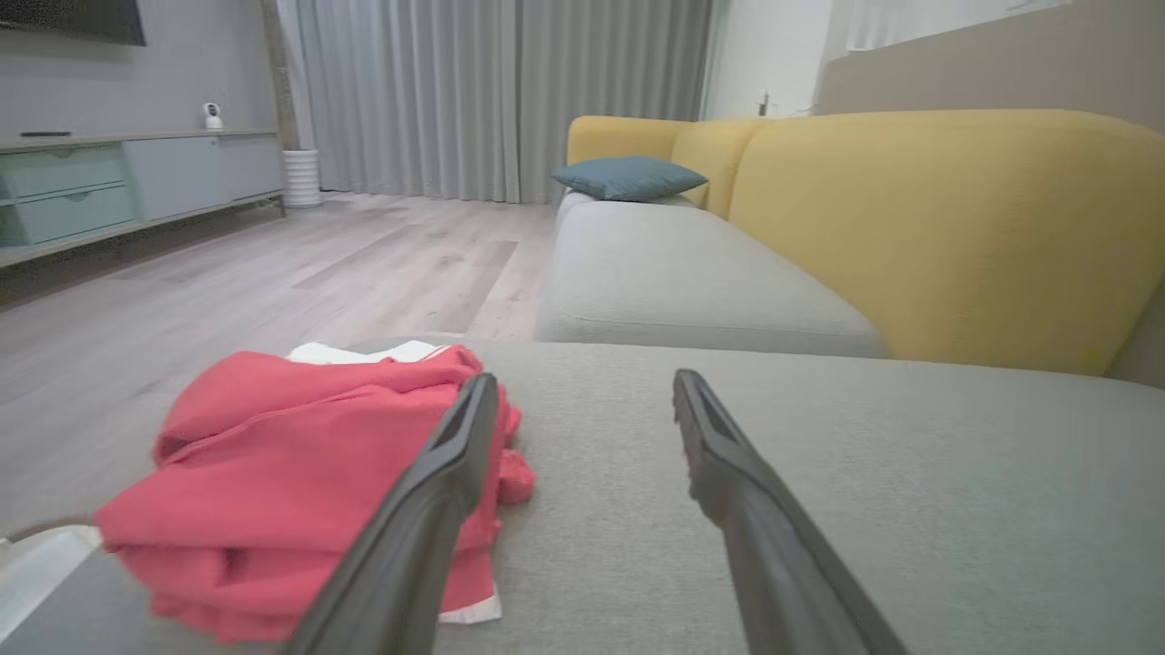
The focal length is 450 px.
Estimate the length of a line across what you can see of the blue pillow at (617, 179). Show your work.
Physical size: about 62.8 cm
Endpoints: (553, 179), (705, 179)
Size in pixels = 705 - 553 = 152 px
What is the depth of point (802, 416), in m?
0.375
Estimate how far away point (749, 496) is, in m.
0.071
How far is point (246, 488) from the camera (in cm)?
19.7
